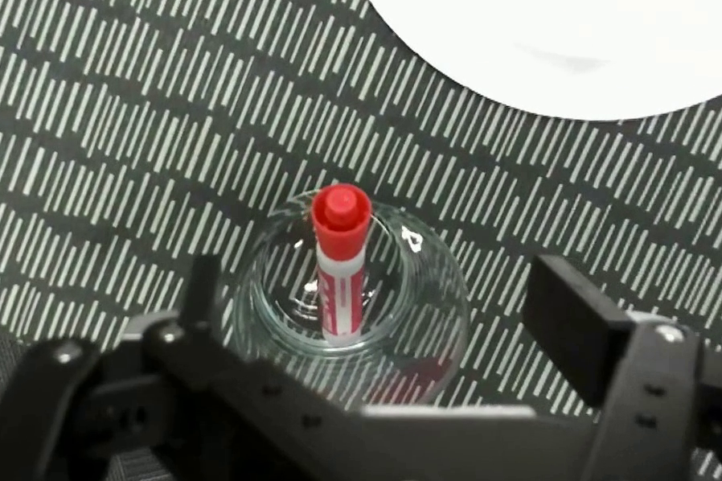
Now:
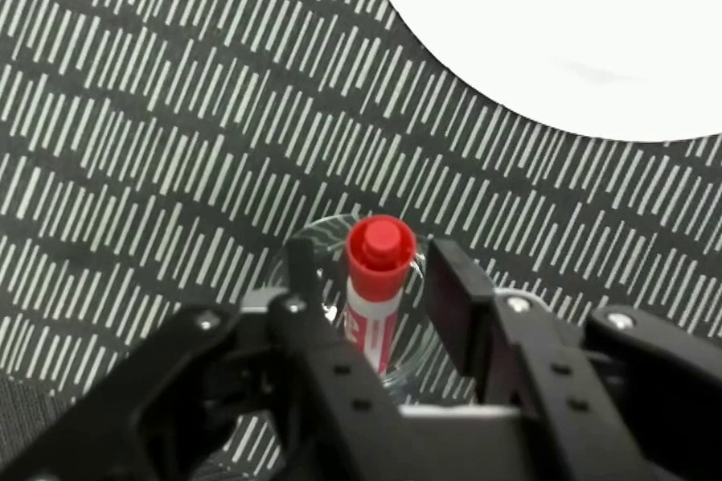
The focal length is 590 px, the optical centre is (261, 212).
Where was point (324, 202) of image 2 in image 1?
[304, 178]
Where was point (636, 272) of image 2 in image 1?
[592, 241]
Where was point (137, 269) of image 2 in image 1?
[134, 240]
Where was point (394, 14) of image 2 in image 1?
[367, 4]
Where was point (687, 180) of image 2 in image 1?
[639, 156]
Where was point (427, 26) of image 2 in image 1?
[398, 14]
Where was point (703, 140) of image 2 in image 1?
[653, 118]
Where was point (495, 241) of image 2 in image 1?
[462, 213]
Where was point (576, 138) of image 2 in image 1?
[536, 118]
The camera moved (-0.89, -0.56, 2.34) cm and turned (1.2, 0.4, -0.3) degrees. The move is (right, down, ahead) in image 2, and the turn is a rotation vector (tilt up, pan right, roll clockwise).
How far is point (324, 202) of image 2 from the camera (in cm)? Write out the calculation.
Match in image 1: (304, 178)
Lens distortion: small
Without the rotation = (304, 178) rotated by (-1.2, -0.4, 0.3) degrees = (300, 191)
Shift in x = 300 - 324 = -24 px
Pixels from centre = 300 - 261 = 39 px
Depth = (focal length * move right - pixels from centre * move ahead) / shift = (590 * (-0.89) - 39 * 2.34) / (-24) = (-525.1 - 91.26) / (-24) = -616.36 / (-24) = 25.7 cm
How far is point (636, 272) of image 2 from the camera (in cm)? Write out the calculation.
Match in image 1: (592, 241)
Lens distortion: small
Without the rotation = (592, 241) rotated by (-1.2, -0.4, 0.3) degrees = (587, 255)
Shift in x = 587 - 636 = -49 px
Pixels from centre = 587 - 261 = 326 px
Depth = (focal length * move right - pixels from centre * move ahead) / shift = (590 * (-0.89) - 326 * 2.34) / (-49) = (-525.1 - 762.84) / (-49) = -1287.94 / (-49) = 26.3 cm
